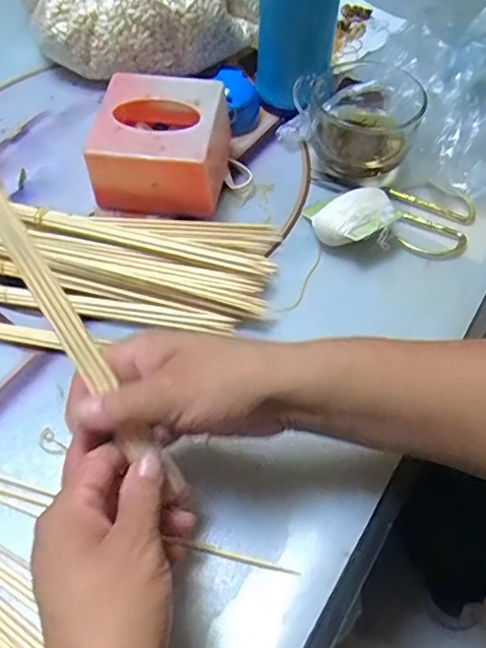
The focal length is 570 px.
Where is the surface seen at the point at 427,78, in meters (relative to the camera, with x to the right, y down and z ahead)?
(0.197, -0.262, 0.588)

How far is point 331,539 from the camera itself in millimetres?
386

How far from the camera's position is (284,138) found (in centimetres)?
60.8

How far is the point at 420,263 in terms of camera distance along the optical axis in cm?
51.7

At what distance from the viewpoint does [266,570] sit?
374mm

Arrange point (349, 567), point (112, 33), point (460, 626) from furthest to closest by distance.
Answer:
point (460, 626) → point (112, 33) → point (349, 567)

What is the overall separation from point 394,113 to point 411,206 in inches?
5.27

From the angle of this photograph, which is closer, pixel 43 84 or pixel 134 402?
pixel 134 402

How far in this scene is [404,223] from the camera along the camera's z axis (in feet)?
1.772

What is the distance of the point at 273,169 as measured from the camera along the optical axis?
1.904 ft

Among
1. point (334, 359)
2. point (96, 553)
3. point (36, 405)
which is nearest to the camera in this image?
point (96, 553)

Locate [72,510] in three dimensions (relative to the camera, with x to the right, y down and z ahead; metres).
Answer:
(-0.084, 0.091, 0.291)

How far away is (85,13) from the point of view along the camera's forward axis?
0.606m

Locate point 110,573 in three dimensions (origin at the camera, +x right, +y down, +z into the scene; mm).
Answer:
(-60, 113, 270)

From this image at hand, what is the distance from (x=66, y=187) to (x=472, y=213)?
40.1cm

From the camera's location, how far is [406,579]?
2.461 ft

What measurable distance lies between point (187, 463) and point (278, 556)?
0.280ft

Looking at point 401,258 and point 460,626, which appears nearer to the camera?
point 401,258

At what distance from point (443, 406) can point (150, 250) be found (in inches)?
11.22

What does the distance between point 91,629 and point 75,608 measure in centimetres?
1.2

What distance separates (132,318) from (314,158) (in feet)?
0.837

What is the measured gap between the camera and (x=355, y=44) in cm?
73.1
